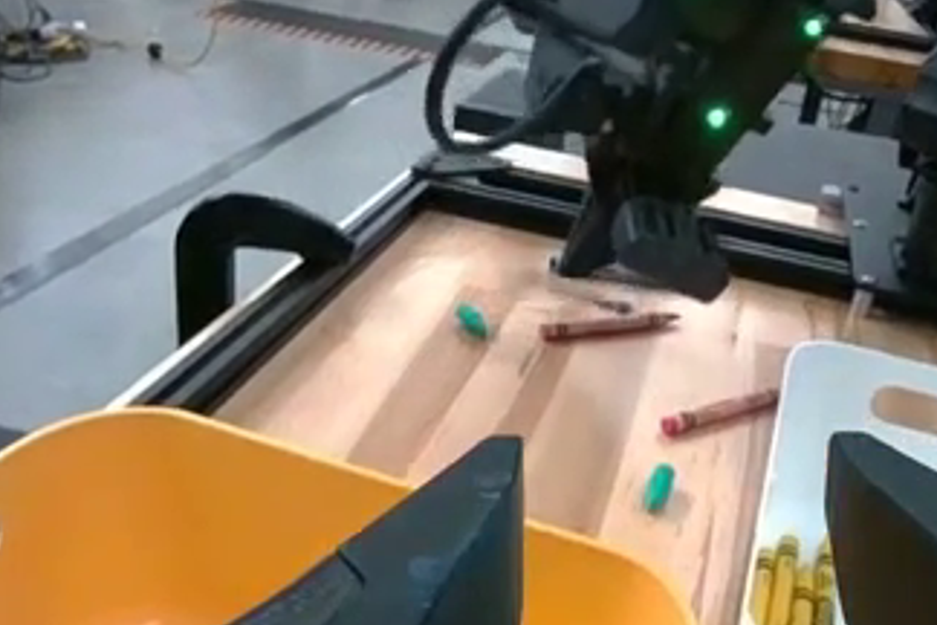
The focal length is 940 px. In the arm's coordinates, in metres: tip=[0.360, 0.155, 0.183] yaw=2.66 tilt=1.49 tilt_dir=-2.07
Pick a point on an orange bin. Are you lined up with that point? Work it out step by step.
Orange bin: pixel (166, 516)
Going straight down, the gripper lands: below the image
Error right in the image: about -0.132 m
Error up in the image: about 0.152 m
Image right, in the arm's axes = (cos(yaw), sin(yaw)) = (cos(2.66), sin(2.66)) = (-0.886, 0.463)
Image up, in the arm's axes = (-sin(yaw), cos(yaw)) = (-0.463, -0.886)
Move = error right * image right + error up * image up = -0.132 * (-0.886, 0.463) + 0.152 * (-0.463, -0.886) = (0.047, -0.196) m
Target = tip + move = (0.360, 0.155) + (0.047, -0.196) = (0.407, -0.041) m
Length of the move = sqrt(0.047^2 + (-0.196)^2) = 0.202 m
Lined up (within 0.02 m)? 0.202 >= 0.02, so no
